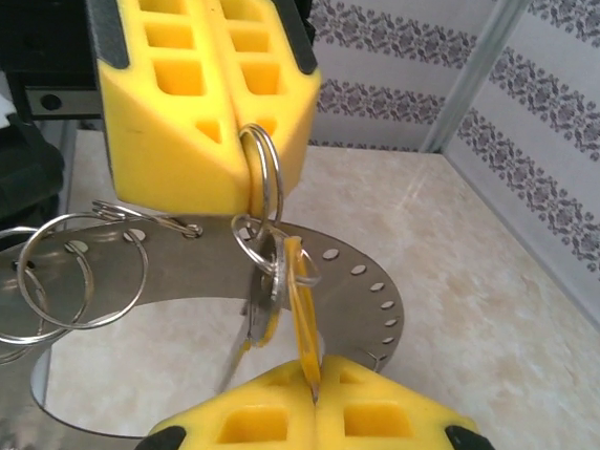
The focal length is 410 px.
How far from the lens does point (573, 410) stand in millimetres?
477

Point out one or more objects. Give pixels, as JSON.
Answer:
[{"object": "key", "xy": [306, 320]}, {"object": "keyring", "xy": [272, 177]}]

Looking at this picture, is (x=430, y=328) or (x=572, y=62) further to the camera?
(x=572, y=62)

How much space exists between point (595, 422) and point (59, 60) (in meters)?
0.618

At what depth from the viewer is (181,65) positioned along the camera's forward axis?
3.54 inches

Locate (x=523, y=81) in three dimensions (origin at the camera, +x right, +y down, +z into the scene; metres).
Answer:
(0.419, -0.269, 0.751)

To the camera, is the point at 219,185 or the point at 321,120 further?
the point at 321,120

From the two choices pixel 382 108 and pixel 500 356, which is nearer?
pixel 500 356

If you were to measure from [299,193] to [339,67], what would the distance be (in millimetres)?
272

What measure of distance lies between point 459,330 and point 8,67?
20.95 inches

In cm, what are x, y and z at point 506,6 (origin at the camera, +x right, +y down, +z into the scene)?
(38.5, -40.7, 74.9)

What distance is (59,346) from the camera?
1.261 feet

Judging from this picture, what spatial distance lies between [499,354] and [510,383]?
4.0 centimetres

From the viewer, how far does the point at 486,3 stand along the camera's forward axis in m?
0.746

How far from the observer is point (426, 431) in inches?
2.41

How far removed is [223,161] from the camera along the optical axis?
0.082m

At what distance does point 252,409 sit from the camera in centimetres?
7.1

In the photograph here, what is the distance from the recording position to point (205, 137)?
8.3 cm
